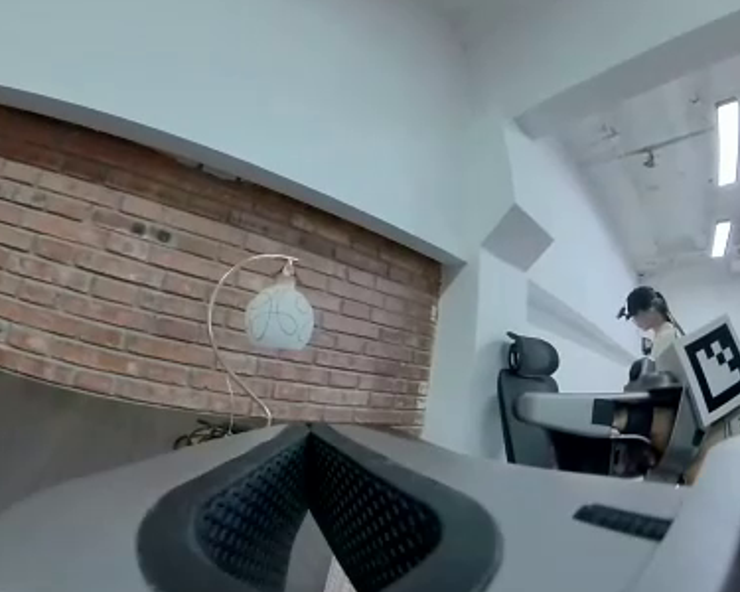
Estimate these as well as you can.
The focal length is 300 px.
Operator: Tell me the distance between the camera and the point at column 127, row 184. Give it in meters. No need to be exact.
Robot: 0.59
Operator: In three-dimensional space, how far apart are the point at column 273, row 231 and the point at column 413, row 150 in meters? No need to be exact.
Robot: 0.65
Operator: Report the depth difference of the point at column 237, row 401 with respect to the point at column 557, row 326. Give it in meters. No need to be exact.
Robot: -1.51
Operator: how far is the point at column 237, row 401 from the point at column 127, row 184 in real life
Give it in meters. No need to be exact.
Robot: 0.68
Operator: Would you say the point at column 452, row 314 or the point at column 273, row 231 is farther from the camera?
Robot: point at column 452, row 314
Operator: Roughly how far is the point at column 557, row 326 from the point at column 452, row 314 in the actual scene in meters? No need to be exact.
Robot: 1.55
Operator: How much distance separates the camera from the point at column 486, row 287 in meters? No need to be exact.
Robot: 1.21
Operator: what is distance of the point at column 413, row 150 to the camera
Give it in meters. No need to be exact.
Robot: 1.11
